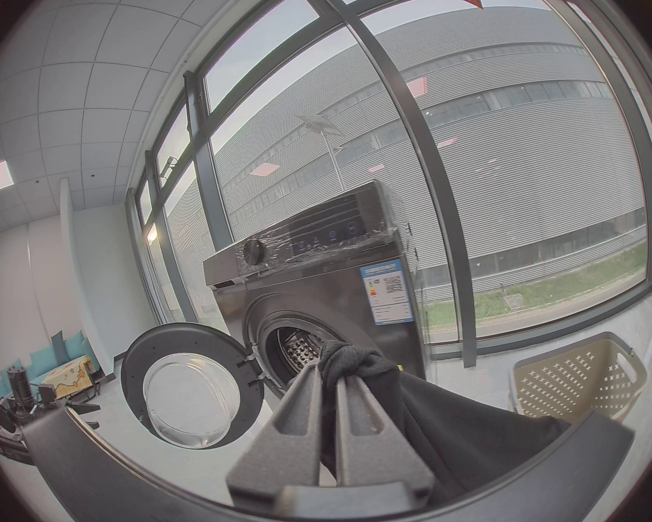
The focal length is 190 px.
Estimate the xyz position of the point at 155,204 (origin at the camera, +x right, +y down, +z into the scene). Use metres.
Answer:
(-2.466, -0.817, 2.122)

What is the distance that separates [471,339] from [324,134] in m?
1.246

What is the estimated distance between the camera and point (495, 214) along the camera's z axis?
2.103 feet

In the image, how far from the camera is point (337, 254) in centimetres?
32.5

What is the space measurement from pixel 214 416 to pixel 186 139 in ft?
7.605

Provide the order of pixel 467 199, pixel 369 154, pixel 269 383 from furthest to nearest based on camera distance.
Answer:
pixel 369 154
pixel 467 199
pixel 269 383

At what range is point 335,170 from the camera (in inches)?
37.46

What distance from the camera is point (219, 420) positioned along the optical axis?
1.320 feet

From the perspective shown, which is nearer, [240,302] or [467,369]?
[240,302]

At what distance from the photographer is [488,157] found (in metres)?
0.590

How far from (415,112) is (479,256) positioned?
666 millimetres

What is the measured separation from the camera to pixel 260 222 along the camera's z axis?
4.226 ft

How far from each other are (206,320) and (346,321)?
93.77 inches

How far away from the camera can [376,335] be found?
0.335 metres

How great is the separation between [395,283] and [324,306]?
0.149 metres

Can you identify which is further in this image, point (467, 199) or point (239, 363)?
point (467, 199)

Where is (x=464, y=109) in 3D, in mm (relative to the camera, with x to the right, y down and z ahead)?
(595, -650, 570)

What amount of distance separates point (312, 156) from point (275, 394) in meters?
1.140

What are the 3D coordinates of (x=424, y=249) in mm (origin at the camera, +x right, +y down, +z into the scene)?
(455, -54, 830)

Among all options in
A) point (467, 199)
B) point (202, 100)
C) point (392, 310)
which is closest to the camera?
point (392, 310)

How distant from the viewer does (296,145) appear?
1.023 meters

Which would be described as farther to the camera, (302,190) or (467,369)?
(302,190)

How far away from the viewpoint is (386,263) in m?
0.297
